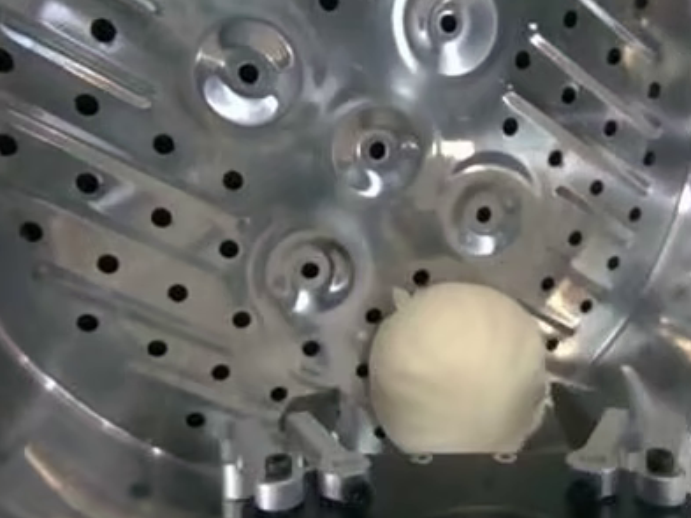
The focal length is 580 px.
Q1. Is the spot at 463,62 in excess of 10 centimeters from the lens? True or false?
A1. true

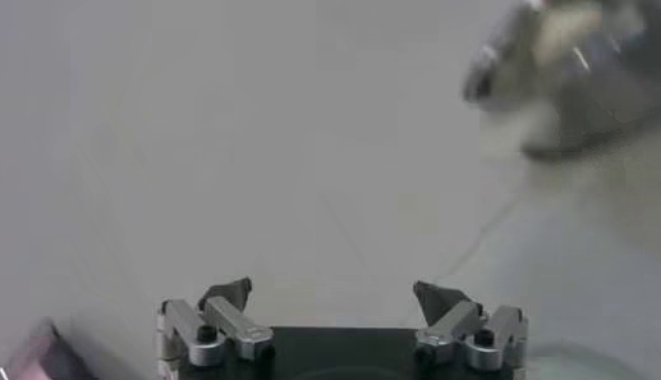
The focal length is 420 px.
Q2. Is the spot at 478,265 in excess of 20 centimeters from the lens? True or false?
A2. true

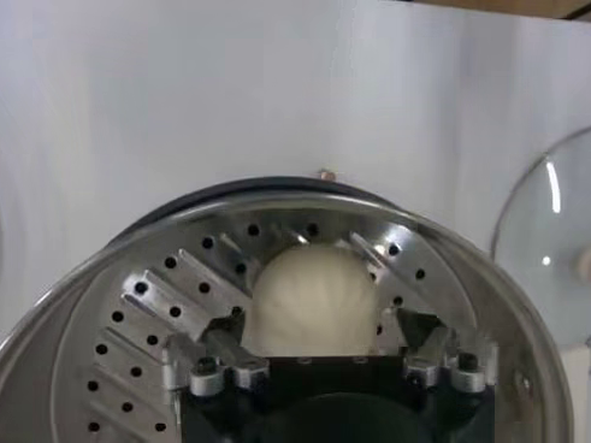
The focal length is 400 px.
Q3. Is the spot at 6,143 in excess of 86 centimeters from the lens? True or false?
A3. false

